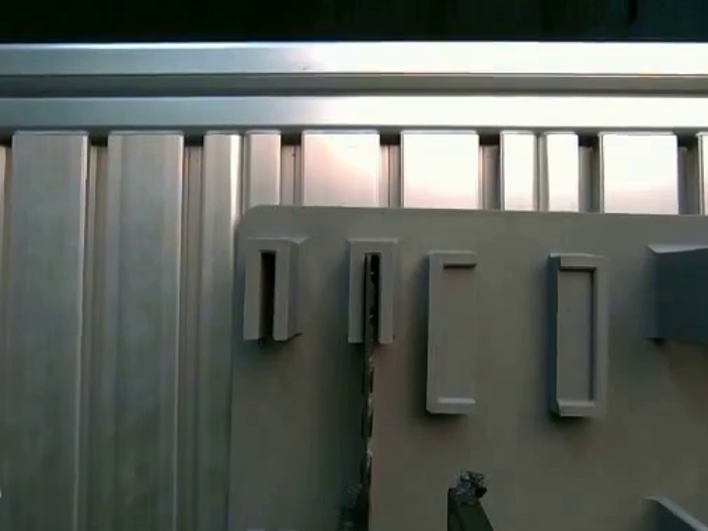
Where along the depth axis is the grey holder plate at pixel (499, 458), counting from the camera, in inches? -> I'd say 8.3in.
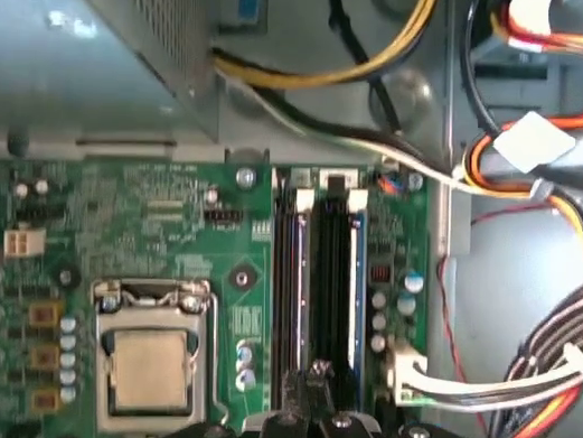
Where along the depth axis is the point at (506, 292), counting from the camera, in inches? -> I'd say 8.5in.
